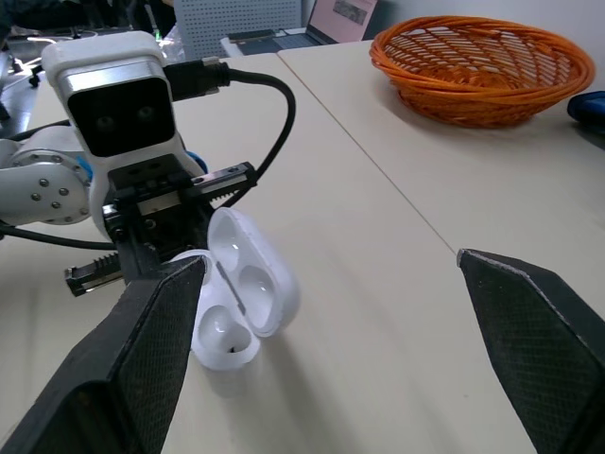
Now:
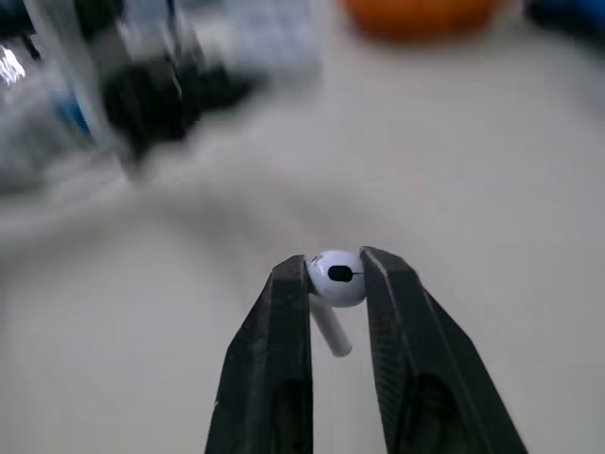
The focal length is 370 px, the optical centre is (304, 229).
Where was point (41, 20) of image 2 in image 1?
moved
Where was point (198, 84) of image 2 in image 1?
moved
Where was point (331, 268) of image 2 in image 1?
moved
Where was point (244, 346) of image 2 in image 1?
on the gripper
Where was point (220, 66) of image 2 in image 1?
moved
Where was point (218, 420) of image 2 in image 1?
on the gripper
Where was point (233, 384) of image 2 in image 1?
on the gripper
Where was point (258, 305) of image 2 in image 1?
on the gripper
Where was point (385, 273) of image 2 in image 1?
on the gripper
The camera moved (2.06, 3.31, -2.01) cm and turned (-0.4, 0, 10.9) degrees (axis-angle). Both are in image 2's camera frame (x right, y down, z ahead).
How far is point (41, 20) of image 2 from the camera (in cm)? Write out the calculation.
Same point in image 1: it moved, so can't triangulate
Estimated depth ~ 20.3 cm
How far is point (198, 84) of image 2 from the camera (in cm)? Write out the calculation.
Same point in image 1: it moved, so can't triangulate
Estimated depth ~ 21.1 cm
